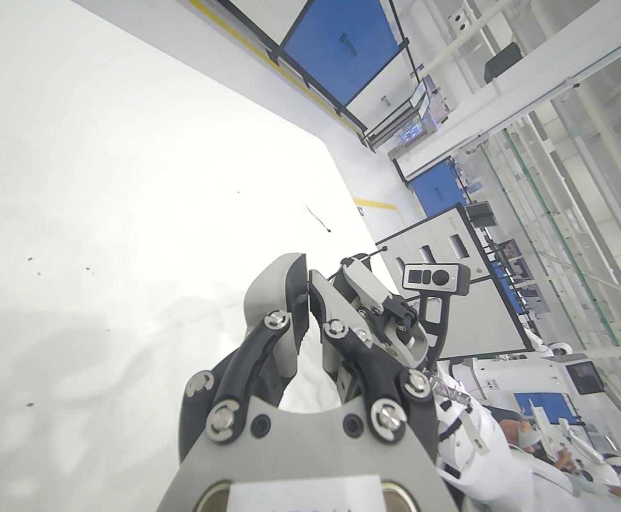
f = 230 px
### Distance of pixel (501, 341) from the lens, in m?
0.771 m

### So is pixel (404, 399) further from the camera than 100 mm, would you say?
no

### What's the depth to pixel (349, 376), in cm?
8.3 cm

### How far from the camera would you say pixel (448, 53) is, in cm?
272.4 cm

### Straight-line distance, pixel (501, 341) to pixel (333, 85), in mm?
3022 mm

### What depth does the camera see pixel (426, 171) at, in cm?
349.9 cm

